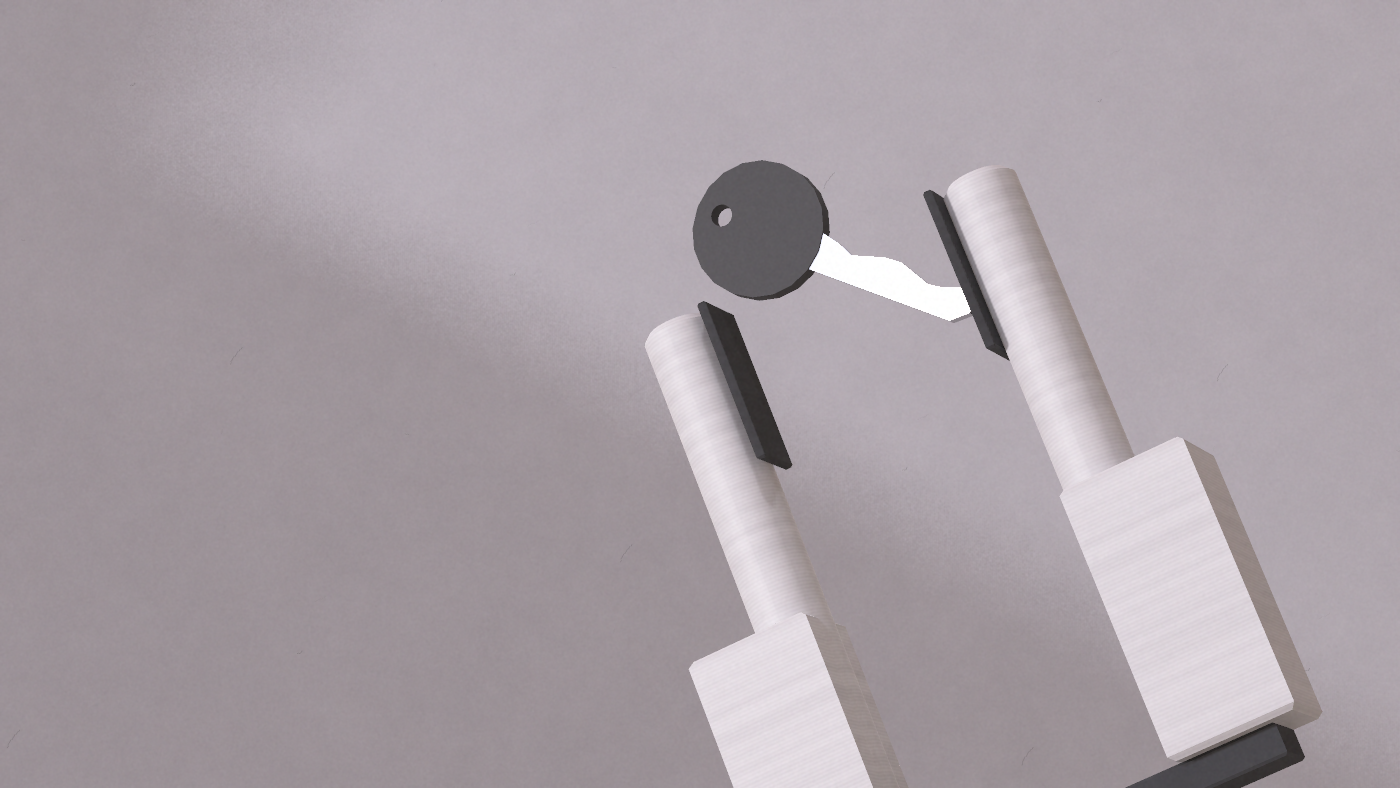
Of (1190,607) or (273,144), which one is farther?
(273,144)

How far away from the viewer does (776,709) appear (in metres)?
0.728

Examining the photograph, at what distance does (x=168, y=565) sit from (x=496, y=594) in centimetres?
13.9

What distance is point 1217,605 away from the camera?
70.3cm

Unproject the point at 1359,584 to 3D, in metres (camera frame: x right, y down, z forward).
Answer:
(0.277, 0.080, 1.766)

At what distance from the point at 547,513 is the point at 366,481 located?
78mm

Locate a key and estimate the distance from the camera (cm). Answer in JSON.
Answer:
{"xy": [795, 244], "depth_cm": 75.0}

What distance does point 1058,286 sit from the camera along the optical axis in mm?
730

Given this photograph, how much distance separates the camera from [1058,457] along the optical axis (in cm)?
72.2

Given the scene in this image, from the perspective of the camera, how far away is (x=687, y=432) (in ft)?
2.450

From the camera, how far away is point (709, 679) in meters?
0.733

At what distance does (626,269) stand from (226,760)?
0.271 metres

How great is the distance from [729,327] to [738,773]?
0.082 metres

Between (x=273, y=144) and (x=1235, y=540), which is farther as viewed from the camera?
(x=273, y=144)

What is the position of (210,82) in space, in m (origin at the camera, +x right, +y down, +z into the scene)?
(-0.213, -0.136, 1.831)

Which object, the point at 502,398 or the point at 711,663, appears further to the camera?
the point at 502,398

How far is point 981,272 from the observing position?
0.732m

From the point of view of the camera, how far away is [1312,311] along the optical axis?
180.2 centimetres
